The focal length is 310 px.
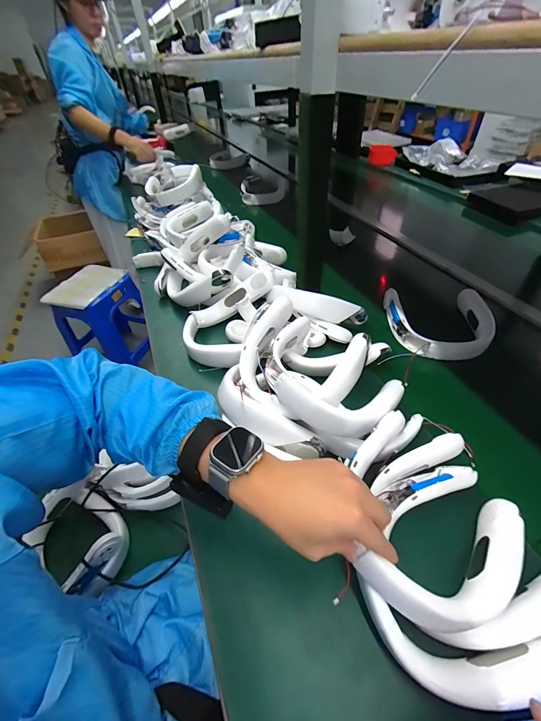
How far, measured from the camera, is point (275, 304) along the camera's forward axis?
0.56m

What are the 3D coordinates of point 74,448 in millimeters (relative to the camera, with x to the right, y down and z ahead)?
(-189, 85, 296)

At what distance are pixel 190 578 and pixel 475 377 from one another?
4.556ft

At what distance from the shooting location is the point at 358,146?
1.61m

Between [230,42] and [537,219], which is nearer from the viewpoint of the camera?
[230,42]

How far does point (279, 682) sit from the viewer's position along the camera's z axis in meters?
0.31

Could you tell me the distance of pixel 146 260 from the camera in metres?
0.94

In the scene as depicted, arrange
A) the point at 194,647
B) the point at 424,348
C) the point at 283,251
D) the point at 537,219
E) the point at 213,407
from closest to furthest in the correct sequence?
the point at 213,407 → the point at 194,647 → the point at 424,348 → the point at 283,251 → the point at 537,219

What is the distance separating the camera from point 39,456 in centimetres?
26.0

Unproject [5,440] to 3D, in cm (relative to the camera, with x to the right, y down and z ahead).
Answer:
(-20.4, 6.1, 23.7)

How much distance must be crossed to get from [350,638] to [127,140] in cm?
181.3

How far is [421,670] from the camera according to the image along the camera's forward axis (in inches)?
11.03

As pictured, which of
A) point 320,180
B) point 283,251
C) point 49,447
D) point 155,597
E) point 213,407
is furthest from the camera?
point 283,251

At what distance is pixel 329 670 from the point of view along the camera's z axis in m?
0.32

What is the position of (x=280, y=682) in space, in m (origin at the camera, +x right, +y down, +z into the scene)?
(0.010, 0.324, 0.310)

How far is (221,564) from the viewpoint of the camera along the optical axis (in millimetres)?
375

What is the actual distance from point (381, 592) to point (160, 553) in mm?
467

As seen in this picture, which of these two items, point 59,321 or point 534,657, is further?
point 59,321

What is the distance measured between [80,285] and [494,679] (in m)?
1.72

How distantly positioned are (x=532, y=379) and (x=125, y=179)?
216.4 centimetres

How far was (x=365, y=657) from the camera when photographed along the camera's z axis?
0.32 metres

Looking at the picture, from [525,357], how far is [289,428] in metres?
1.25

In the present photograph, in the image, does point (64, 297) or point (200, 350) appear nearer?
point (200, 350)
